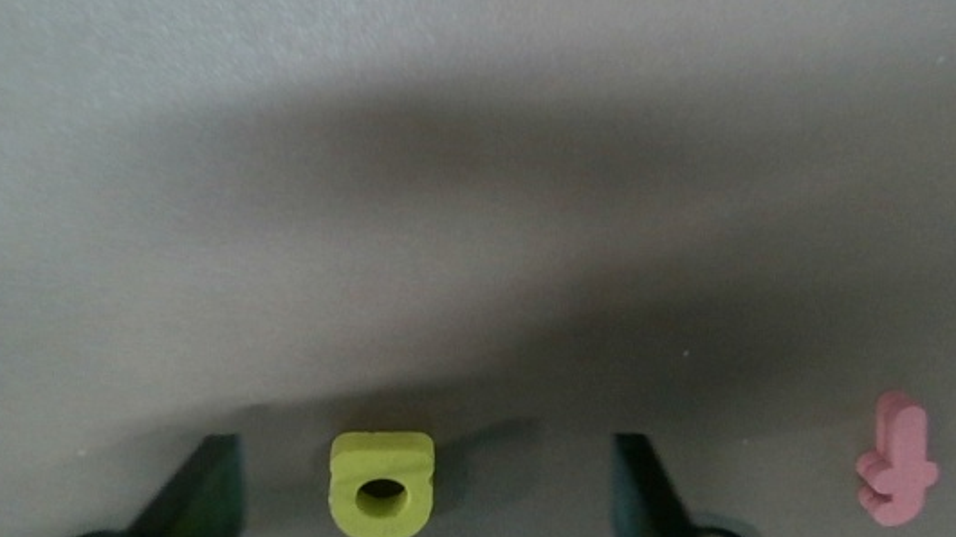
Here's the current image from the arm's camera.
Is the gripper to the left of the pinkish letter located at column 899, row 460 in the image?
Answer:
yes
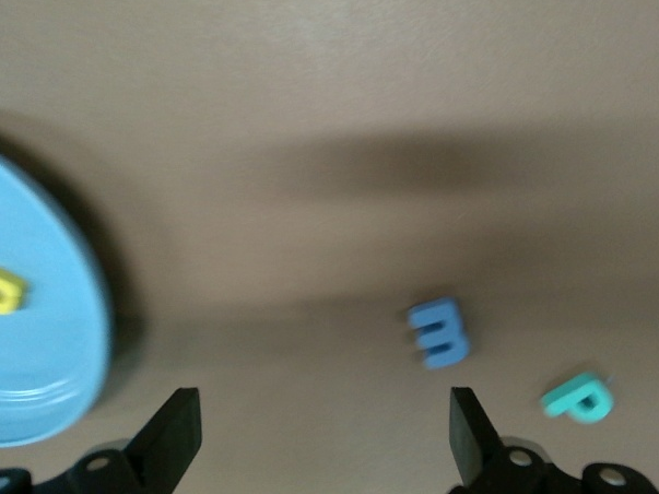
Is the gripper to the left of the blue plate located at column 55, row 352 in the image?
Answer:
no
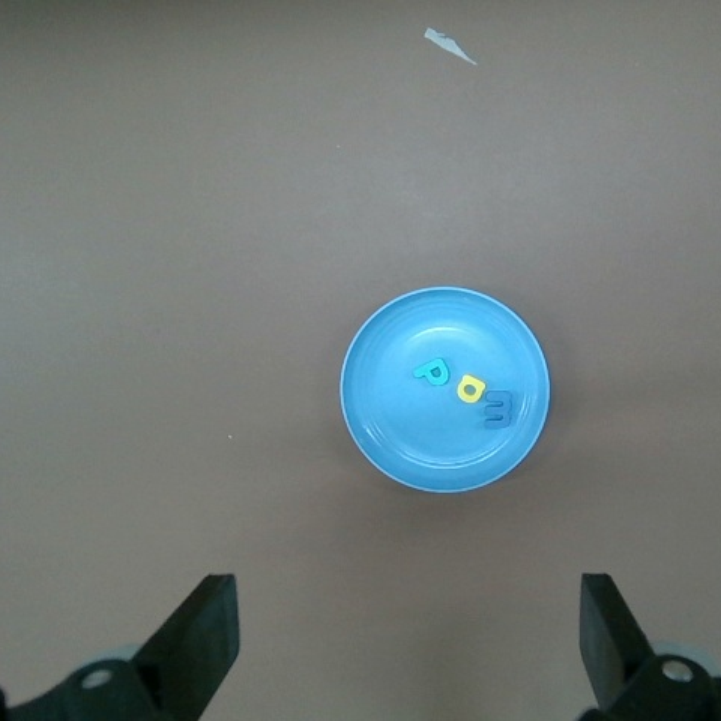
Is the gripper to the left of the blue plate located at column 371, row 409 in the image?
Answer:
no
